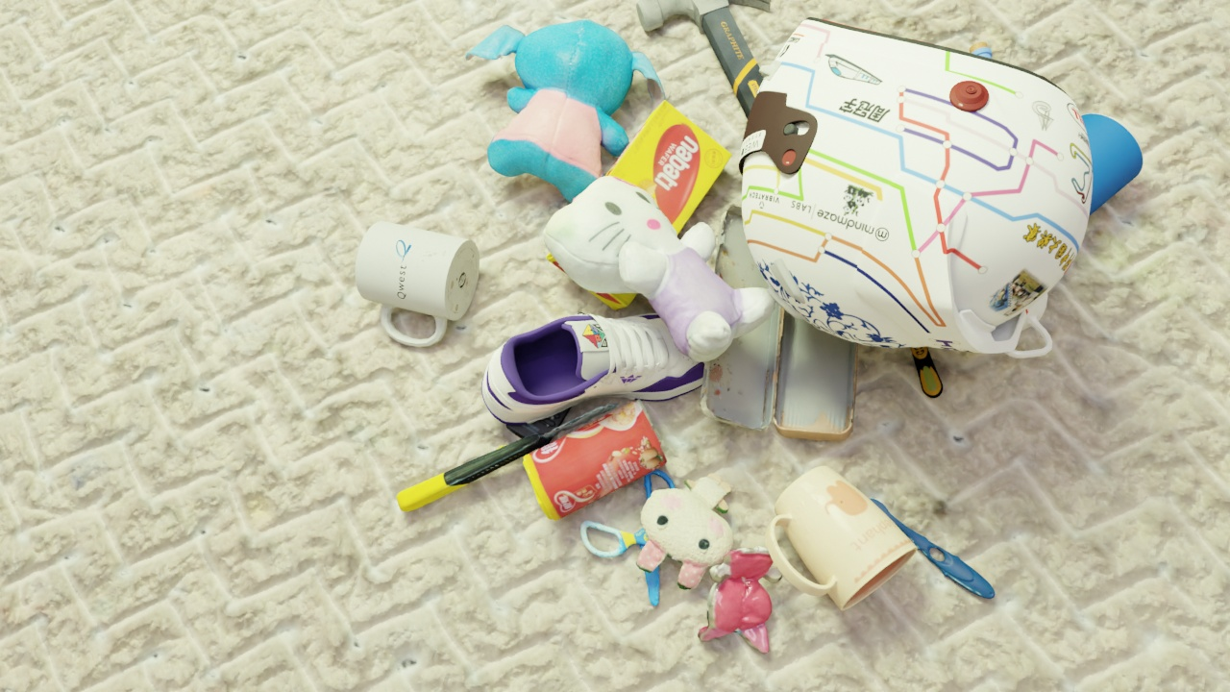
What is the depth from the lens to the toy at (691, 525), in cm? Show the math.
Edge pixels: (692, 482), (692, 588)
Real size across the line of sight ≈ 9.6 cm
Apparent size = 588 - 482 = 106 px
Focal length ≈ 880 px
Distance = focal length · real size / apparent size = 880 · 9.6 / 106 = 79.7 cm
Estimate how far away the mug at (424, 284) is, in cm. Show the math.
Edge pixels: (416, 227), (416, 347)
Real size across the line of sight ≈ 12.2 cm
Apparent size = 347 - 227 = 120 px
Distance = focal length · real size / apparent size = 880 · 12.2 / 120 = 89.5 cm
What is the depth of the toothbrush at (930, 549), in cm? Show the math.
Edge pixels: (870, 498), (995, 595)
Real size across the line of sight ≈ 14.0 cm
Apparent size = √((995 - 870)² + (595 - 498)²) = 158 px
Distance = focal length · real size / apparent size = 880 · 14.0 / 158 = 78.0 cm
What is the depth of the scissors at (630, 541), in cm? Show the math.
Edge pixels: (668, 474), (651, 605)
Real size across the line of sight ≈ 12.3 cm
Apparent size = √((668 - 651)² + (605 - 474)²) = 132 px
Distance = focal length · real size / apparent size = 880 · 12.3 / 132 = 82.0 cm
